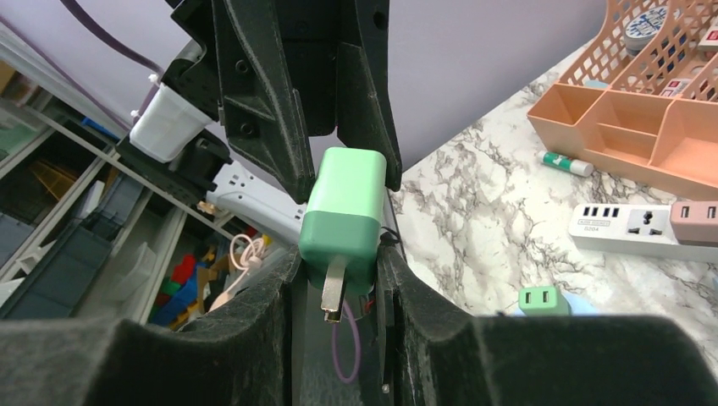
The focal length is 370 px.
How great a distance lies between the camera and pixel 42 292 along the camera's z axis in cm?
169.0

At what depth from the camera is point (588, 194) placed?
49.5cm

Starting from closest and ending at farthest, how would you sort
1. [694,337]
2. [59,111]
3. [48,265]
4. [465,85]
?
1. [694,337]
2. [465,85]
3. [48,265]
4. [59,111]

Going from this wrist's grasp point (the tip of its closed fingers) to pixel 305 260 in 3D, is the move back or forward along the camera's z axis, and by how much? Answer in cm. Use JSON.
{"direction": "back", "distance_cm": 2.7}

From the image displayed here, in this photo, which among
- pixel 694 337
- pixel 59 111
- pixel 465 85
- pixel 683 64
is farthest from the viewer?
pixel 59 111

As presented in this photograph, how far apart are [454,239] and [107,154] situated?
2.463 metres

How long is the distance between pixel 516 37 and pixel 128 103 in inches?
29.16

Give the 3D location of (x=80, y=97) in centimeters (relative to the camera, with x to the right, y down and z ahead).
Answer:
(-50.9, -19.6, 65.8)

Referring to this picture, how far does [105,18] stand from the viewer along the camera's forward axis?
59.2 cm

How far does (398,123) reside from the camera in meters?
0.783

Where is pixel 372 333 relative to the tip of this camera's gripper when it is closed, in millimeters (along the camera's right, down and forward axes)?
(25, 193, 453)

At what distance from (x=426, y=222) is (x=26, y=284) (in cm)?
194.2

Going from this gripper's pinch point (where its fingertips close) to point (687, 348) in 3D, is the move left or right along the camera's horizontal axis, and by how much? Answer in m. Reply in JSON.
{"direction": "right", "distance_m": 0.037}

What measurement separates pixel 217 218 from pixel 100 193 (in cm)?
72.9

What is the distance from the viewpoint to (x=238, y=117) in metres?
0.180

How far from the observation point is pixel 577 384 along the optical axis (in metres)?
0.031

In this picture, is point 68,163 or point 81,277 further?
point 68,163

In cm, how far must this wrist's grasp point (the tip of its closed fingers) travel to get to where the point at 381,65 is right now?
8.3

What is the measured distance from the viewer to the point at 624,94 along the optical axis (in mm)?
440

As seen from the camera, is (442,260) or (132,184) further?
(132,184)

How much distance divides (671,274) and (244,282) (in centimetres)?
89.6

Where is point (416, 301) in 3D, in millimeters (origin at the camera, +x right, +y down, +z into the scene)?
(13, 23, 86)

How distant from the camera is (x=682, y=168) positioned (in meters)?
0.408

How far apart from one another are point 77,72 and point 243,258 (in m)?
0.574

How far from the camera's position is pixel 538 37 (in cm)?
69.4

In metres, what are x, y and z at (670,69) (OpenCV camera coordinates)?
(0.420, -0.185, 0.493)

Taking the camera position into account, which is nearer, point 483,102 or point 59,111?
point 483,102
